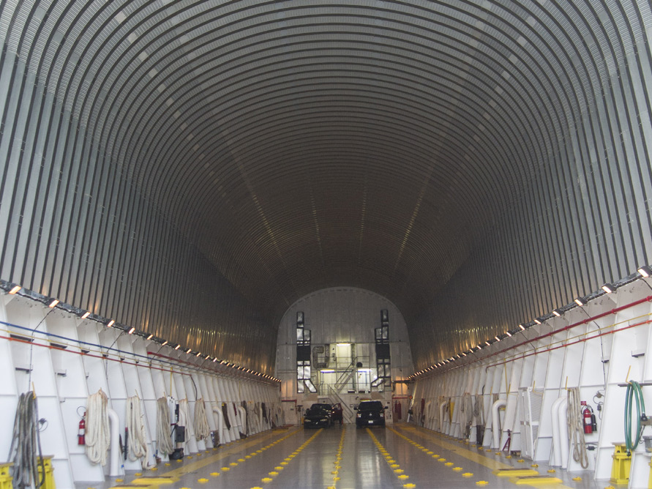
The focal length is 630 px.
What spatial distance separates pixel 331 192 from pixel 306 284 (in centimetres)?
1870

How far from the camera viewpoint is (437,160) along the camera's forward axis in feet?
63.8

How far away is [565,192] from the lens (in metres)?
13.9

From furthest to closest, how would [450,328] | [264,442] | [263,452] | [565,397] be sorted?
1. [450,328]
2. [264,442]
3. [263,452]
4. [565,397]

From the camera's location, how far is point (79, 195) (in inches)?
522

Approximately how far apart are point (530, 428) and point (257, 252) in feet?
58.0

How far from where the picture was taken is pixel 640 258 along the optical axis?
10885mm

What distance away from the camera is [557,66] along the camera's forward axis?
40.4 feet

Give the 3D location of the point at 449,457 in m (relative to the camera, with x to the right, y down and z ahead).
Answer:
(3.16, 5.45, 16.14)

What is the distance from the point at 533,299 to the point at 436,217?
24.1 feet

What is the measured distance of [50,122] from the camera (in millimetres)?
11602

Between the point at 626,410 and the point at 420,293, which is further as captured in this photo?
the point at 420,293

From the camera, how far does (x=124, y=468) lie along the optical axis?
1432cm

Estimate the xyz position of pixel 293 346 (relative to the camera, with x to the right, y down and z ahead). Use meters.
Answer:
(-2.38, 7.54, 46.65)

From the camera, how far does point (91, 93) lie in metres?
12.6

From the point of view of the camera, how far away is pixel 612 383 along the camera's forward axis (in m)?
11.1

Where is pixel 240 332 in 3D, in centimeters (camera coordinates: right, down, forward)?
(-440, 453, 3245)

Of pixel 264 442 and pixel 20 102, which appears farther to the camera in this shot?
pixel 264 442

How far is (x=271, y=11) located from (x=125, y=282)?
7889 millimetres

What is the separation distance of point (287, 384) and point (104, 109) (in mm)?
36094

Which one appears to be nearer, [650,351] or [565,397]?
[650,351]

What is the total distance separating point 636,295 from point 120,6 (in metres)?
10.7

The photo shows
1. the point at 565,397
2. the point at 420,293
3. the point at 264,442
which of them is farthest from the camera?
the point at 420,293
